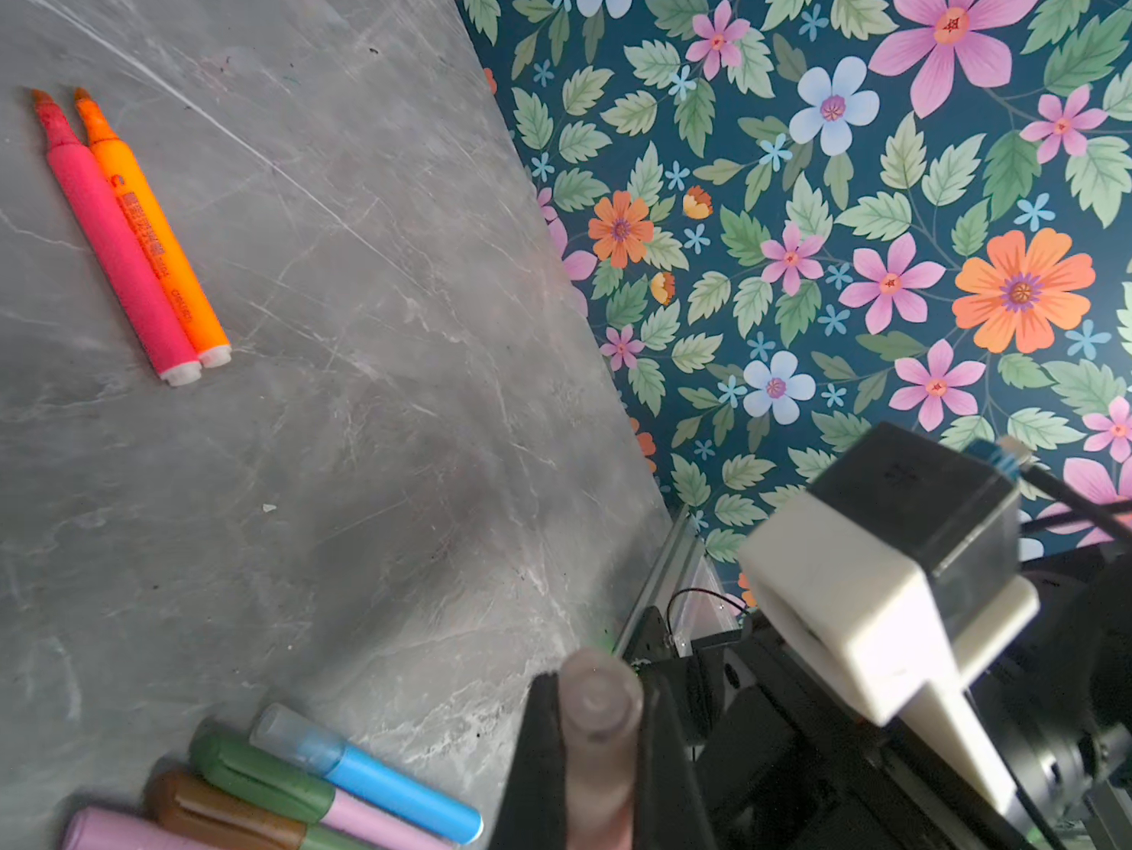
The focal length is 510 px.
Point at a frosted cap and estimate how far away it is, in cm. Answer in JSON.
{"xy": [286, 736], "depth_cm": 21.5}
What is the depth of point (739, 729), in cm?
15.1
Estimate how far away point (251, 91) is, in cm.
31.6
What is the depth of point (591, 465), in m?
0.537
